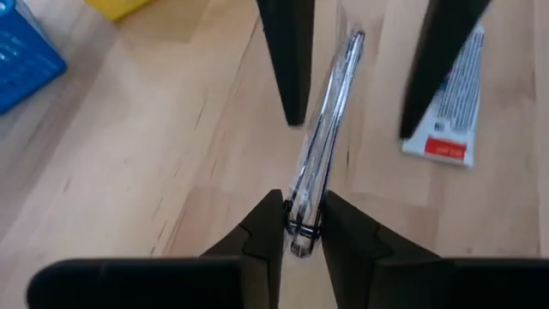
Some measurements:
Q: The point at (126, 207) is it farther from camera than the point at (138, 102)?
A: no
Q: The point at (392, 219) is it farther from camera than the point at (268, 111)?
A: no
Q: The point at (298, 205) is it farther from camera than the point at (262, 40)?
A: no
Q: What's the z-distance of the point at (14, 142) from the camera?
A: ~201 mm
